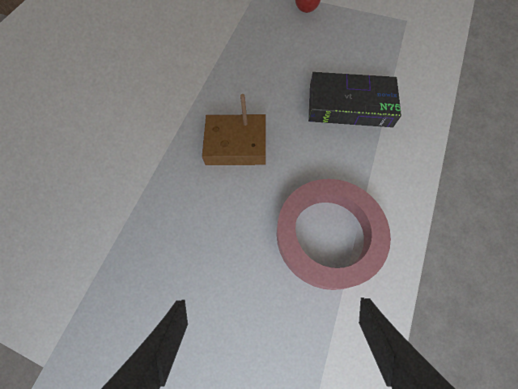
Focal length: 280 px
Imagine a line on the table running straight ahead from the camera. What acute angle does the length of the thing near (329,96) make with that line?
roughly 82 deg
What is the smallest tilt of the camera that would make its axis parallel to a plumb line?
roughly 23 deg
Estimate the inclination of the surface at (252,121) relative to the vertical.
roughly 90 deg
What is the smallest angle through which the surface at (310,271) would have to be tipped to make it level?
roughly 0 deg
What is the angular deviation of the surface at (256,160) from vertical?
roughly 2 deg
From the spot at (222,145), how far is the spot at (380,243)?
roughly 0.201 metres
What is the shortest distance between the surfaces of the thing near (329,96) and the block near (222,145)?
roughly 0.055 metres
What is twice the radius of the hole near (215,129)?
roughly 0.008 metres
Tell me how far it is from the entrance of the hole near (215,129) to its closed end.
roughly 0.003 metres
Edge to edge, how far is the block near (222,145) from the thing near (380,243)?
roughly 0.053 metres
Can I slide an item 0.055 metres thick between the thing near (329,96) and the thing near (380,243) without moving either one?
yes
